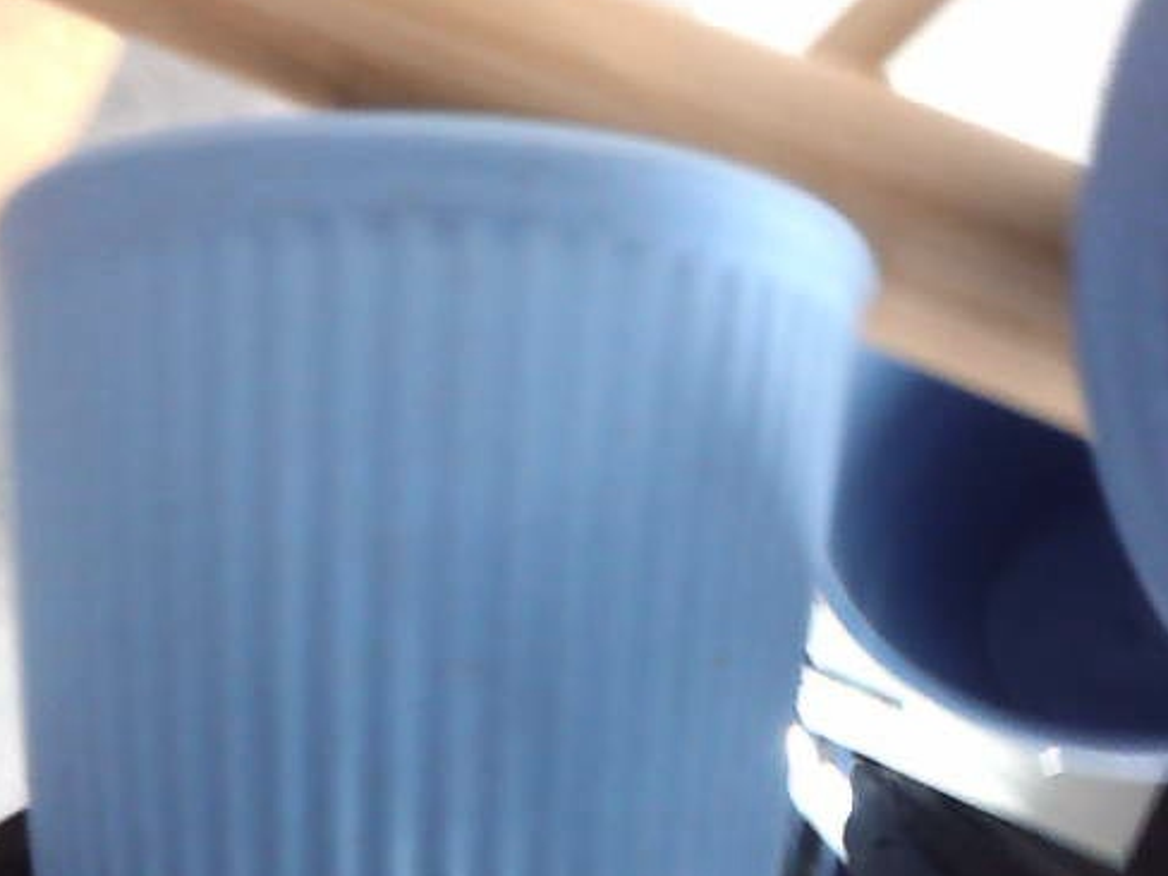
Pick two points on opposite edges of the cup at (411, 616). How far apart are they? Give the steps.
Physical size ≈ 6.0 cm
Opposite edges: (25, 616), (805, 616)
Size in the image = 805 - 25 = 780 px
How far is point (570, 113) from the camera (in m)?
0.112
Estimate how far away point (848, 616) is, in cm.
14.9
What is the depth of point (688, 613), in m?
0.077
